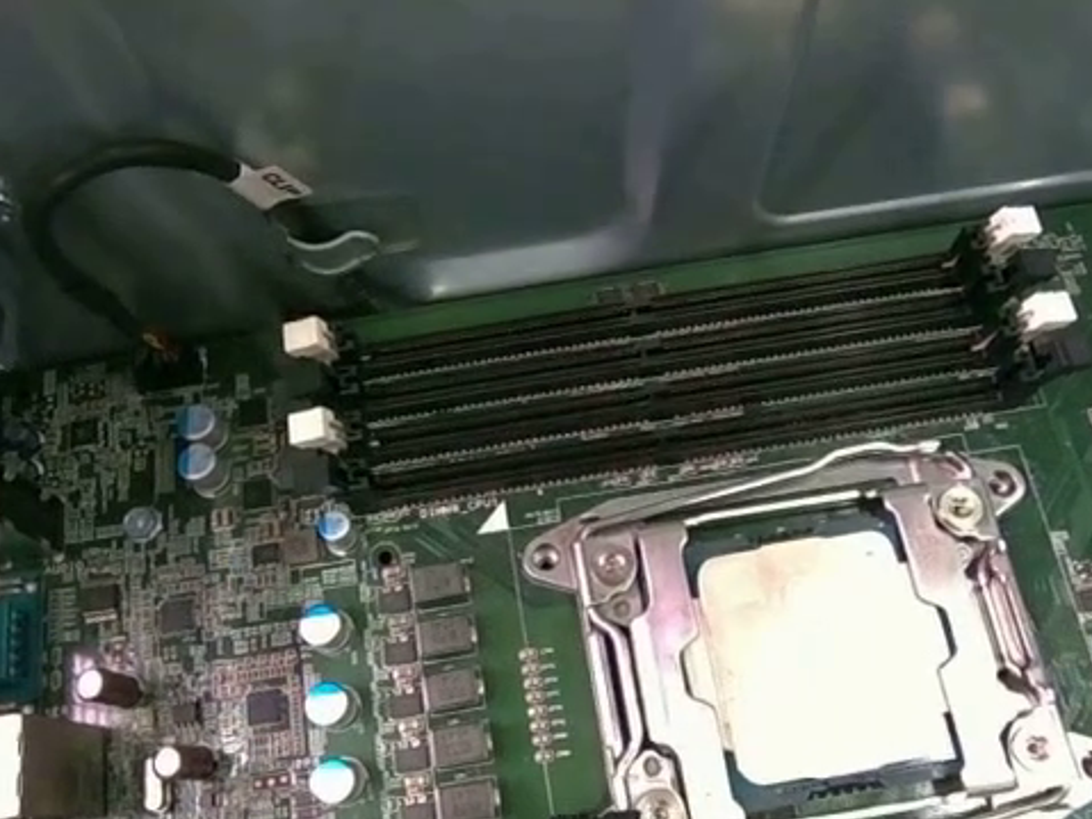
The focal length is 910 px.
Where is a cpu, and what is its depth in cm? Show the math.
Position in the image: (824, 660)
Opposite edges: (709, 675), (947, 636)
Size in pixels = sqrt((947 - 709)^2 + (675 - 636)^2) = 241 px
Real size ≈ 4.6 cm
Distance = focal length * real size / size in pixels = 910 * 4.6 / 241 = 17.4 cm
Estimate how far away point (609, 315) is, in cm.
19.8
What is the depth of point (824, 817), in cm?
16.2
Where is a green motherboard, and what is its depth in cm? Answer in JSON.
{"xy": [222, 623], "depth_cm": 18.2}
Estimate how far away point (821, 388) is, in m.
0.19
